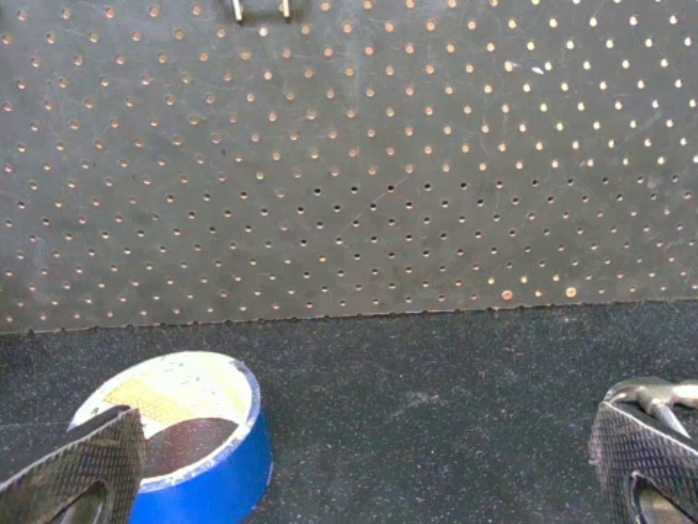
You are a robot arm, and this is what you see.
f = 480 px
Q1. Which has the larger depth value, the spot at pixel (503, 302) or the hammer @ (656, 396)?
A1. The spot at pixel (503, 302).

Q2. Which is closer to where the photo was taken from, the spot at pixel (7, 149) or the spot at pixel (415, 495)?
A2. The spot at pixel (415, 495).

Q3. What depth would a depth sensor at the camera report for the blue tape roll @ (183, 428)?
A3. About 292 mm.

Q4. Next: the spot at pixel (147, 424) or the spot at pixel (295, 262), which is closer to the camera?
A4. The spot at pixel (147, 424).

